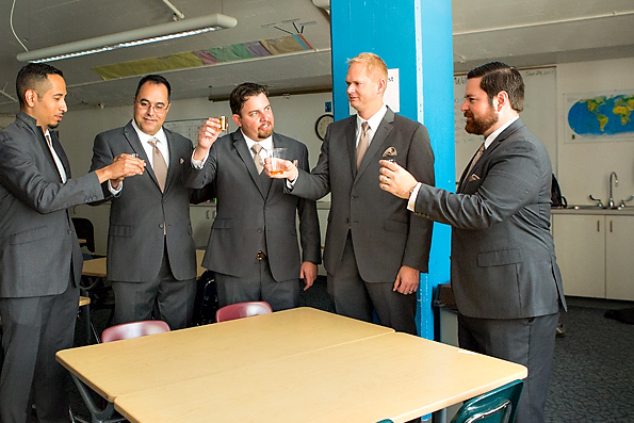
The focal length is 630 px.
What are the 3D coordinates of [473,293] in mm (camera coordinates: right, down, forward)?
(636, 334, 2649)

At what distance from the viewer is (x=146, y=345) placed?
2.37 metres

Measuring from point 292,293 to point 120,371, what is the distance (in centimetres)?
125

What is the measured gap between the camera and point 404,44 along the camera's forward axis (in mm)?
3174

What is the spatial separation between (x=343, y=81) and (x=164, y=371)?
6.26ft

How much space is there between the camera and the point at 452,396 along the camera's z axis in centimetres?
187

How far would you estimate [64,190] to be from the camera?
8.47ft

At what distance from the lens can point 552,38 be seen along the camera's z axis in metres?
6.24

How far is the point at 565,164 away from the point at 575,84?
87 centimetres

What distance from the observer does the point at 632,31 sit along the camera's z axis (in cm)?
599

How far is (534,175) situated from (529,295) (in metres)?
0.47

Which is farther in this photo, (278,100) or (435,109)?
(278,100)

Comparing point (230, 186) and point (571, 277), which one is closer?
point (230, 186)

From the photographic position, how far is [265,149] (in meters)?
3.16

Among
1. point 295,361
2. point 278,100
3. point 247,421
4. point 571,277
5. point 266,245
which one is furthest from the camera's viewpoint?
point 278,100

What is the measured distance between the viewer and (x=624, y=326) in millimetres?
5948

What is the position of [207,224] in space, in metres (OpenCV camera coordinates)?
(-1.59, 0.18, 8.96)

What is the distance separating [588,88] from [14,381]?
6360 mm

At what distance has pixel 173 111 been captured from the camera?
31.1ft

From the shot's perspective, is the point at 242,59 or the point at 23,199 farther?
the point at 242,59

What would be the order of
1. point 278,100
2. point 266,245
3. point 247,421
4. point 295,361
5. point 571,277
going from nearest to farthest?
1. point 247,421
2. point 295,361
3. point 266,245
4. point 571,277
5. point 278,100

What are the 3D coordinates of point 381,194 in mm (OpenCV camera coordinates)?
(286, -78, 2832)

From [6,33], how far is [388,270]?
7303 millimetres
